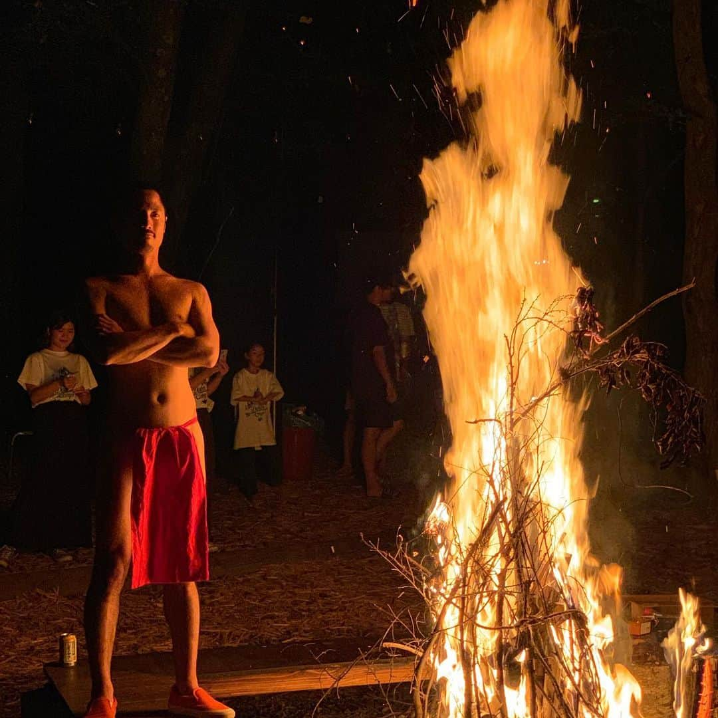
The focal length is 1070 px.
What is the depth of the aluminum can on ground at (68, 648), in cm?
492.6
